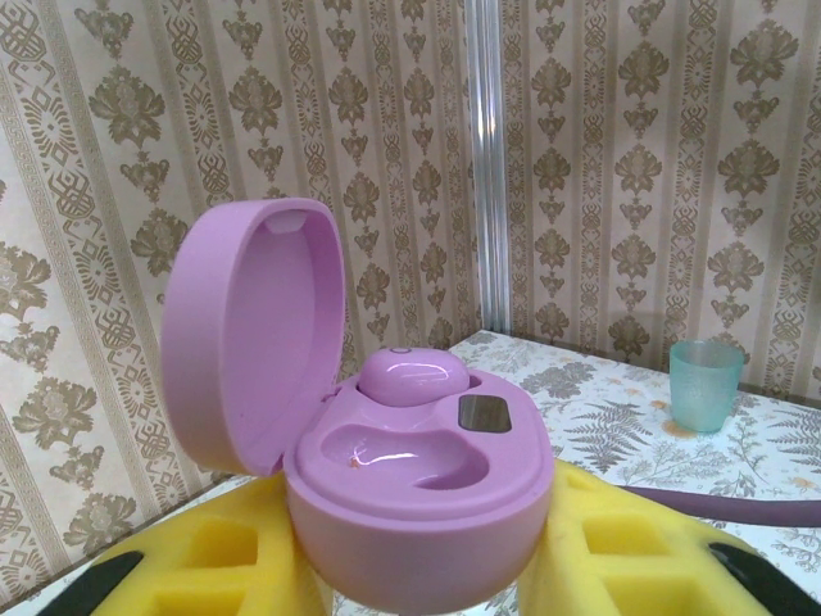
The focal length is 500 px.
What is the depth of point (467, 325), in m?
0.967
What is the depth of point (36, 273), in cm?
45.5
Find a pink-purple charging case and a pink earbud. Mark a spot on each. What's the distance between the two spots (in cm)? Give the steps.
Pink-purple charging case: pixel (417, 506), depth ≈ 5.7 cm
Pink earbud: pixel (400, 377), depth ≈ 9.0 cm
Gap in the image plane ≈ 1.1 cm
Depth gap = 9.0 − 5.7 = 3.3 cm
Total distance = √(gap in the image plane² + depth gap²) = √(1.1² + 3.3²) = 3.5 cm
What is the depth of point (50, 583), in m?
0.502
